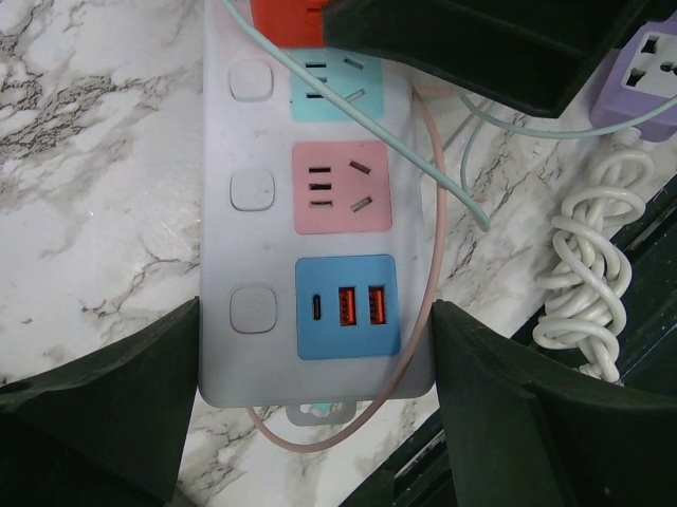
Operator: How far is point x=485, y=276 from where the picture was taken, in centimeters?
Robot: 28.2 centimeters
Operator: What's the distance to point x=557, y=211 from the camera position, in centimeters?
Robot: 28.2 centimeters
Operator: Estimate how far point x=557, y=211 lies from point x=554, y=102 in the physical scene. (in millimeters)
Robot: 178 millimeters
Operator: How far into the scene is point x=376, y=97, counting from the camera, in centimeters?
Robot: 15.1 centimeters
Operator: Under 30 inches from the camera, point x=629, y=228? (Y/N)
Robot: Y
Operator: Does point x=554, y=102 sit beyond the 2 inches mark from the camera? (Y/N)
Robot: Y
